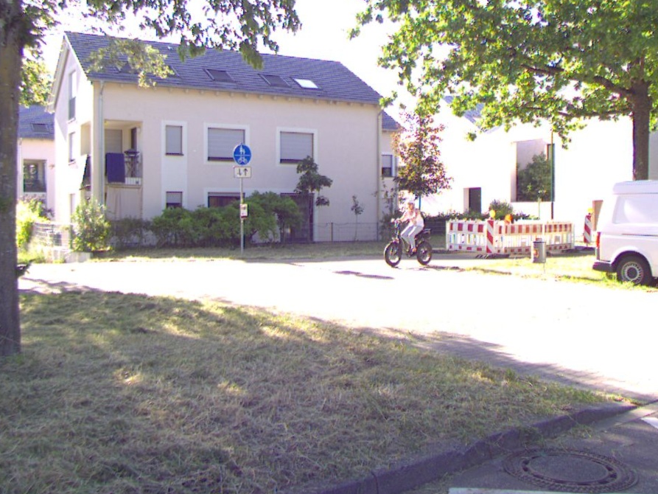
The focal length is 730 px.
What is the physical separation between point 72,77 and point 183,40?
2925 centimetres

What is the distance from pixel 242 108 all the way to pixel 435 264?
1782 cm

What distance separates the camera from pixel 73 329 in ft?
25.3

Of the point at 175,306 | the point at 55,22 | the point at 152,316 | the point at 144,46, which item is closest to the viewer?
the point at 55,22

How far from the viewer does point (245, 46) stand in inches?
316

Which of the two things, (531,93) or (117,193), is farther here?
(117,193)

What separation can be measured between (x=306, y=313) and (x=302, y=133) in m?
26.1

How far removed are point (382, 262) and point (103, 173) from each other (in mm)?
16562

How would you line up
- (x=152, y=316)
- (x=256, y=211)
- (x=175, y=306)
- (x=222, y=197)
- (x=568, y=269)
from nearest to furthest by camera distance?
(x=152, y=316) → (x=175, y=306) → (x=568, y=269) → (x=256, y=211) → (x=222, y=197)

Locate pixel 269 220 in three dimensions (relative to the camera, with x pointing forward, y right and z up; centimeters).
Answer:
(3049, -252, 107)

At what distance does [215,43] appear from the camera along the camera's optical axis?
8.25 m

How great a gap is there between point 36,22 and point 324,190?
30431 millimetres

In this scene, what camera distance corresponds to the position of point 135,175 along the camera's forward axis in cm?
3155

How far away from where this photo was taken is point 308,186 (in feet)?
108

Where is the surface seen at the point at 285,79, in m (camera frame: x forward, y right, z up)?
(35.75, -2.17, 7.96)

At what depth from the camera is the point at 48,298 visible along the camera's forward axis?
35.2ft

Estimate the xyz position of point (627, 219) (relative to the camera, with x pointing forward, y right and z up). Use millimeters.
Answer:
(14871, 5955, 545)

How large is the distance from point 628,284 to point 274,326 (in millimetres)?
8409

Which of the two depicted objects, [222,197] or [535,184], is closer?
[222,197]

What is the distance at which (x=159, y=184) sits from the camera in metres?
31.9

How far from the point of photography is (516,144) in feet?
177

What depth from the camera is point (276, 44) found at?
746 centimetres

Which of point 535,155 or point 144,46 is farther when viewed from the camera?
point 535,155
